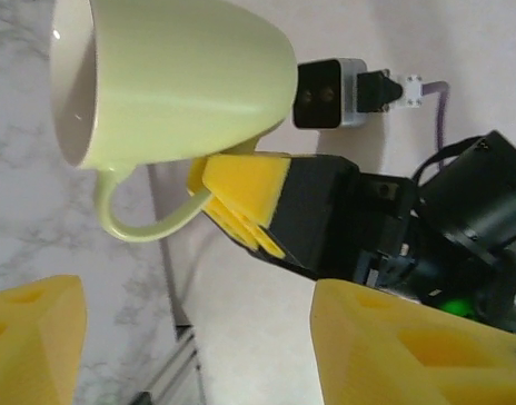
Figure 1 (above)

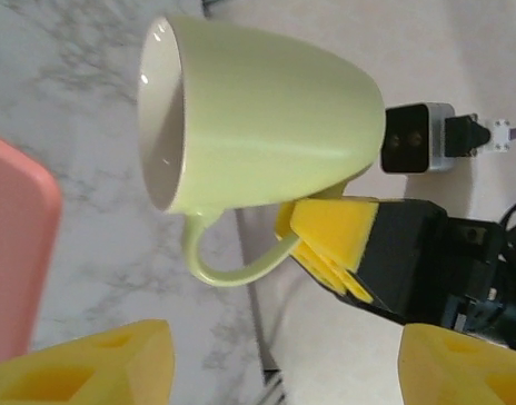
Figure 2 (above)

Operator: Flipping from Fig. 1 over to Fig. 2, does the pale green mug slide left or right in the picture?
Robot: Right.
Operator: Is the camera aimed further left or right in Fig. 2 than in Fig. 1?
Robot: Left.
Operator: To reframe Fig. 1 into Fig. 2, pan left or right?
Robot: Left.
